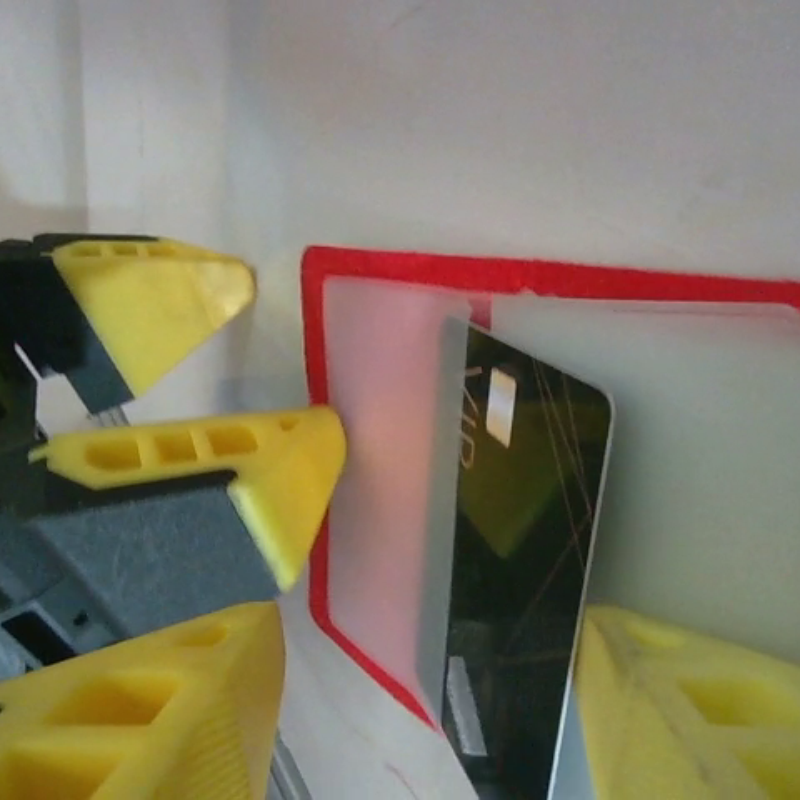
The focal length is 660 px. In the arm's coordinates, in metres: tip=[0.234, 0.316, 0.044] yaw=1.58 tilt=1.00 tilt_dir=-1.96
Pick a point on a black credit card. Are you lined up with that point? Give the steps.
Black credit card: at (535, 552)
Going straight down, the gripper lands at: (569, 588)
Error right in the picture ≈ -0.008 m
Error up in the picture ≈ 0.004 m
Picture right, in the arm's axes = (cos(yaw), sin(yaw)) = (cos(1.58), sin(1.58)) = (-0.009, 1.000)
Picture up, in the arm's axes = (-sin(yaw), cos(yaw)) = (-1.000, -0.009)
Move = error right · picture right + error up · picture up = -0.008 · (-0.009, 1.000) + 0.004 · (-1.000, -0.009) = (-0.004, -0.008) m
Target = tip + move = (0.234, 0.316) + (-0.004, -0.008) = (0.230, 0.308) m
Distance to move = √((-0.004)² + (-0.008)²) = 0.009 m
Lined up (within 0.02 m)? 0.009 < 0.02, so yes
